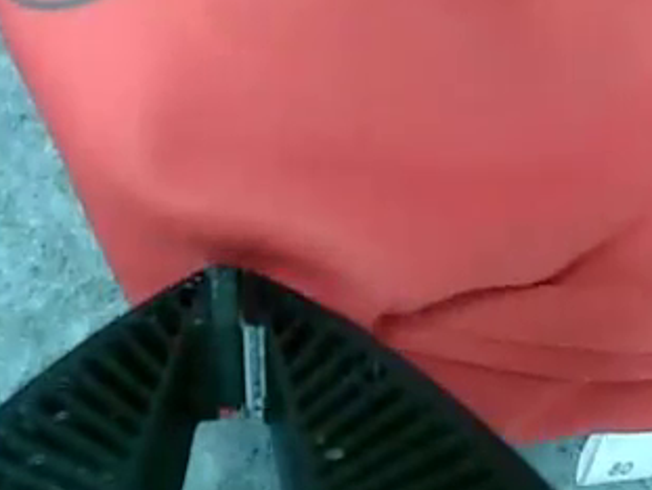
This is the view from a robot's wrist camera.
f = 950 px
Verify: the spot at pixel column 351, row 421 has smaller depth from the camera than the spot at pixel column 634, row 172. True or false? True.
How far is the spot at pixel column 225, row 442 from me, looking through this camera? About 16.2 centimeters.
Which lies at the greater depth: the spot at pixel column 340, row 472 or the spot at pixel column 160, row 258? The spot at pixel column 160, row 258.
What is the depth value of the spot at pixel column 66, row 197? About 14.9 centimeters.
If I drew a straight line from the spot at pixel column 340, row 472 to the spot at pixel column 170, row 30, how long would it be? About 7.0 centimeters.
